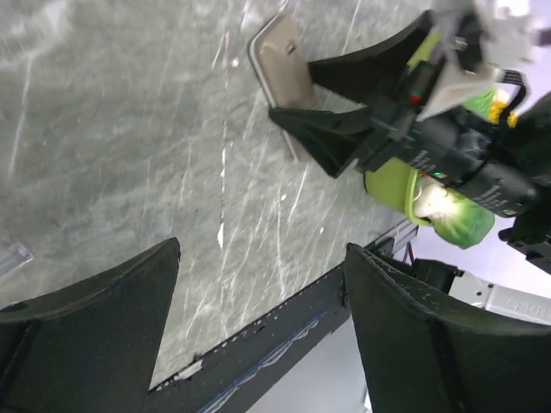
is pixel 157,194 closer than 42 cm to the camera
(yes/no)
yes
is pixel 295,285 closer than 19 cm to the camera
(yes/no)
no
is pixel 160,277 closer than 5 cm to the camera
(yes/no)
no
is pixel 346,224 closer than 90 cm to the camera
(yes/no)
yes
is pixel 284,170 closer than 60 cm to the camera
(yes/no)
yes
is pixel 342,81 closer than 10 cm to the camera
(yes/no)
no
